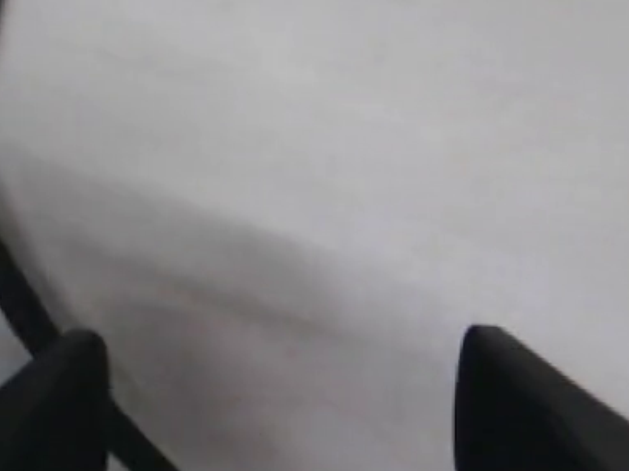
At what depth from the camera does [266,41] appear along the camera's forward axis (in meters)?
0.169

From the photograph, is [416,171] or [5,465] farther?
[416,171]

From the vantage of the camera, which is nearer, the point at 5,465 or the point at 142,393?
the point at 5,465

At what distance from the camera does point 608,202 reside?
193 millimetres

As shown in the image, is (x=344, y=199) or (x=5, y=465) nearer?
(x=5, y=465)

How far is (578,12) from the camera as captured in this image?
7.34 inches

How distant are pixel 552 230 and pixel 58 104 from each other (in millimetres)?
113

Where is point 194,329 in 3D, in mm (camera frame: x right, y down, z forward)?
(-25, 20, 171)

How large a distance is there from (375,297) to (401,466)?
1.54 inches

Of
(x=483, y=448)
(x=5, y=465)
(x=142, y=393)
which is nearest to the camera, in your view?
(x=5, y=465)

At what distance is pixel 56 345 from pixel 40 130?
66mm

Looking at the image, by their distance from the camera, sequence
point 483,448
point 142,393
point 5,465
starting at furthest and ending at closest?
point 142,393 > point 483,448 > point 5,465

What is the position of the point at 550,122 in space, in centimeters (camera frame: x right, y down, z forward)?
(5.3, -2.6, 18.7)

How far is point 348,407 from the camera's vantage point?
0.597ft

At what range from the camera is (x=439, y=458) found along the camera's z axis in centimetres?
18.9

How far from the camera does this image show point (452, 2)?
179 mm

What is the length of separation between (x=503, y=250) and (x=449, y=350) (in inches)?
1.01

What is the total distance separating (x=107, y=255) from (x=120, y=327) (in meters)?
0.015

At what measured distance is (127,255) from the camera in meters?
0.166

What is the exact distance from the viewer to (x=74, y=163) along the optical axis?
16.1cm

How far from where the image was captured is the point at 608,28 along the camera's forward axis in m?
0.189

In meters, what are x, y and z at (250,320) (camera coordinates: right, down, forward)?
(-0.014, 0.018, 0.174)

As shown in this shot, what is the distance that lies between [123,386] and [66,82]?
6.4 centimetres
